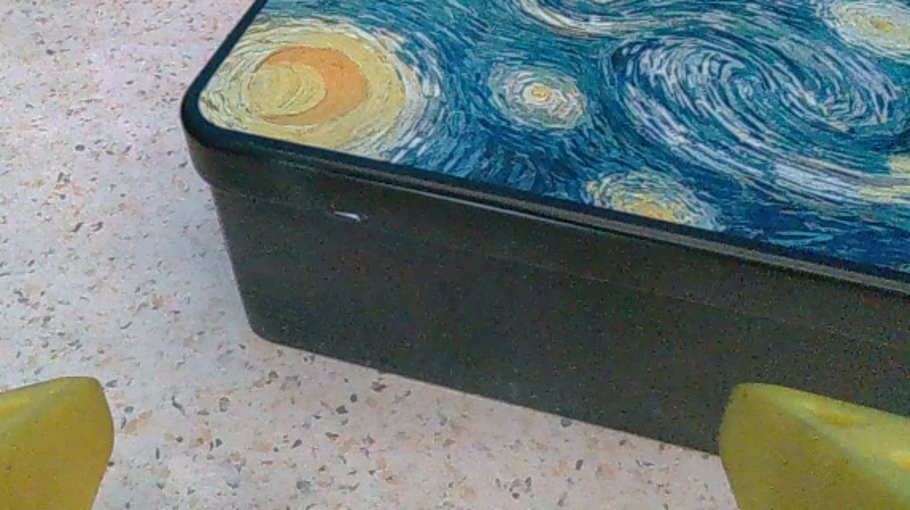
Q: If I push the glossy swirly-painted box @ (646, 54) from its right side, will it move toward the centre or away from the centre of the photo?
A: Toward the centre
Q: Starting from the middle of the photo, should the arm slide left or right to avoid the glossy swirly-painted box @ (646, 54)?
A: Left
